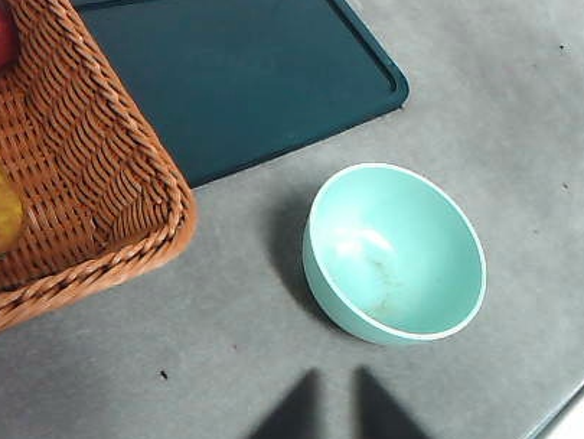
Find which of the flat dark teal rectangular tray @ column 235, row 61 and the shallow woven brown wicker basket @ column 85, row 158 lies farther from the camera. The flat dark teal rectangular tray
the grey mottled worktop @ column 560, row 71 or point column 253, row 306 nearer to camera Point column 253, row 306
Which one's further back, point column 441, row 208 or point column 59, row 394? Point column 441, row 208
